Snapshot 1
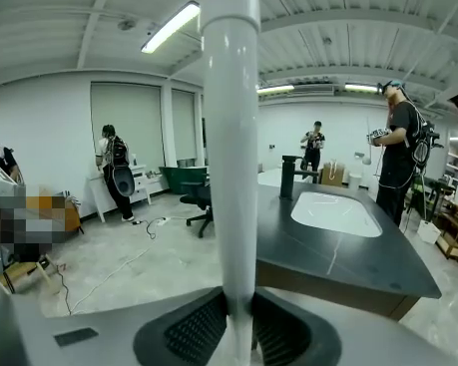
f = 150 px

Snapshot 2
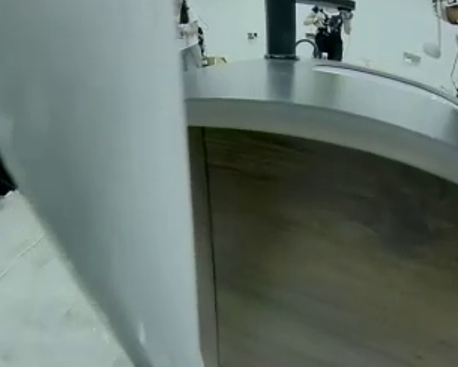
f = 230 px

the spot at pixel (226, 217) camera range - 0.18 m
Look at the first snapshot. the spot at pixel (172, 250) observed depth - 1.42 m
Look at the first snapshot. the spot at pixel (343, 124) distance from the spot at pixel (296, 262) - 4.80 m
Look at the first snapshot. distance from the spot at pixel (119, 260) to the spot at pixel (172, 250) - 0.59 m
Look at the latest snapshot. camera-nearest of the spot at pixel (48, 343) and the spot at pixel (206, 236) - The spot at pixel (206, 236)
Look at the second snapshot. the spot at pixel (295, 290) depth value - 0.18 m
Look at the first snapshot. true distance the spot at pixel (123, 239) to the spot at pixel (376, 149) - 5.63 m
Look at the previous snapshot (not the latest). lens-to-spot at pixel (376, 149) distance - 3.03 m
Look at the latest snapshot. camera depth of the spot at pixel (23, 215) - 1.35 m
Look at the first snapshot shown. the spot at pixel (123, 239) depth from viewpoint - 1.63 m
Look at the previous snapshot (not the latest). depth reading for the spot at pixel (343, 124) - 3.49 m
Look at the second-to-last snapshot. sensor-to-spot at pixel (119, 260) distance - 1.25 m
